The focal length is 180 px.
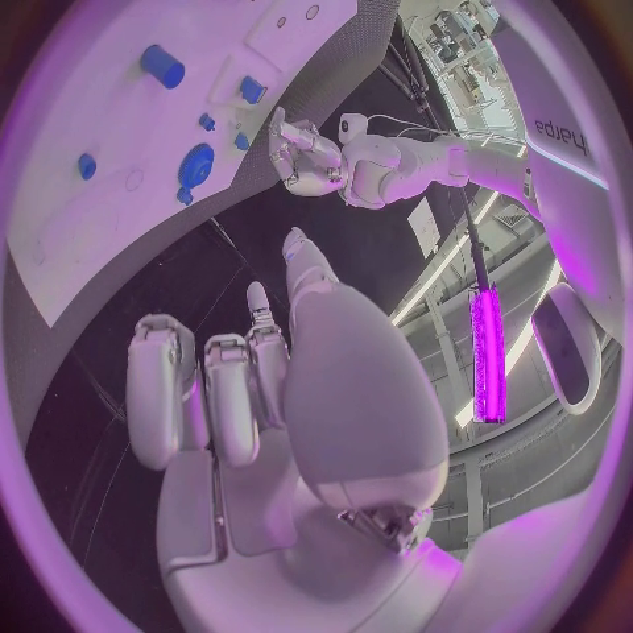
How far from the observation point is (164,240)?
0.822ft

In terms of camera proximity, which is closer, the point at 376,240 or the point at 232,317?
the point at 232,317

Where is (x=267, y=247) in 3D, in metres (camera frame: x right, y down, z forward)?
(-0.234, -0.296, 0.905)

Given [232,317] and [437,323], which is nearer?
[232,317]

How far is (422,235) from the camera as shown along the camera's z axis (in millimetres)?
1063

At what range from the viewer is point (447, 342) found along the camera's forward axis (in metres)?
1.999

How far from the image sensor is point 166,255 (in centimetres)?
60.7

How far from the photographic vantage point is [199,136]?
0.519 feet

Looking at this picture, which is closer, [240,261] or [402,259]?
[240,261]

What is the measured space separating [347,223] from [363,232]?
0.112 metres

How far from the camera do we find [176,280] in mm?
638

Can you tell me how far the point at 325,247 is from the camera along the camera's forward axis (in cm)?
101.3

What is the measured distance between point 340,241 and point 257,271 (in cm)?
50.4

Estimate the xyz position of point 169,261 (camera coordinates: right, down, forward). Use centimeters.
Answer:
(-61.9, -19.1, 61.7)

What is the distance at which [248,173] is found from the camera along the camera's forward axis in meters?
0.390

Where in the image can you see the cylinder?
(161, 67)

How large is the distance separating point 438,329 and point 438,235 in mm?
1535

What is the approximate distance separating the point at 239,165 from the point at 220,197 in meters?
0.079
